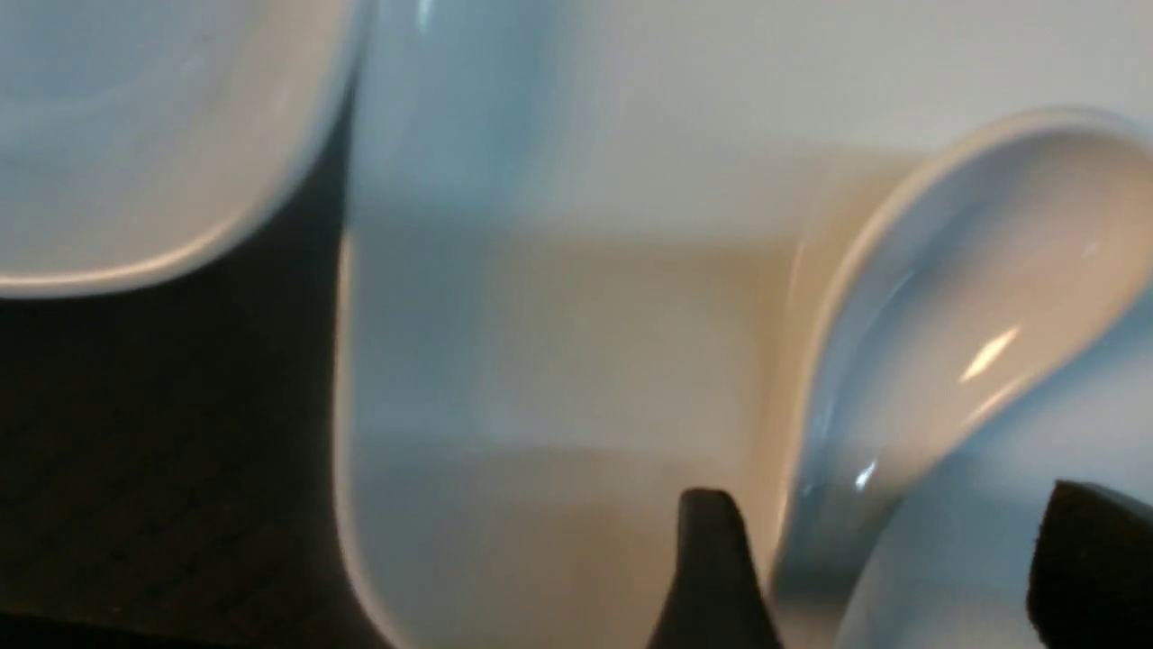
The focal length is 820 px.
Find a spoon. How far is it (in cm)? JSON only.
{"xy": [1006, 237], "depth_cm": 12.9}
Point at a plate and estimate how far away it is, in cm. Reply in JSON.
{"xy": [169, 95], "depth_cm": 13.8}
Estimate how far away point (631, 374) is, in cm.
14.4
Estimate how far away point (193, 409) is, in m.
0.159
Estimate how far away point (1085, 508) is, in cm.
10.4
